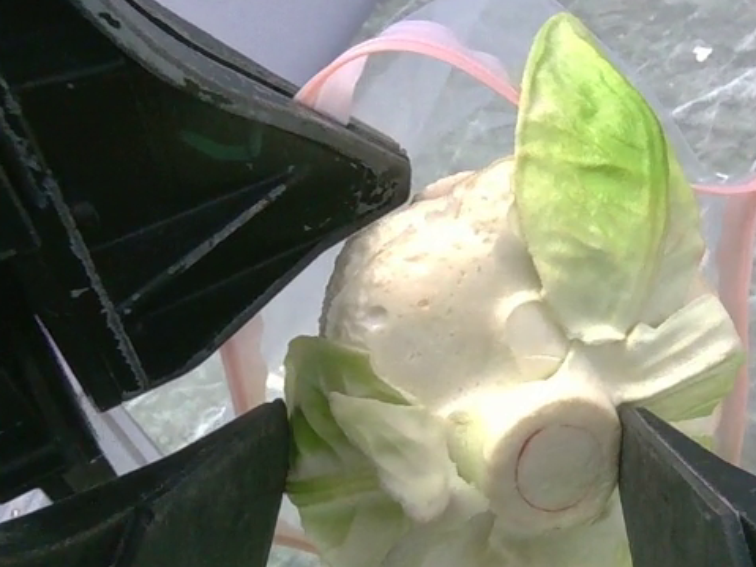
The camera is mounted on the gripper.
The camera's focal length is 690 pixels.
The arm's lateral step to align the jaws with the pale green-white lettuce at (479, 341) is 5 mm to the right.
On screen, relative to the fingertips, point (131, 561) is lower.
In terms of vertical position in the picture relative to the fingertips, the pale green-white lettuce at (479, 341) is further up.
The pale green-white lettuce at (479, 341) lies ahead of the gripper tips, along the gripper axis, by 8 mm.
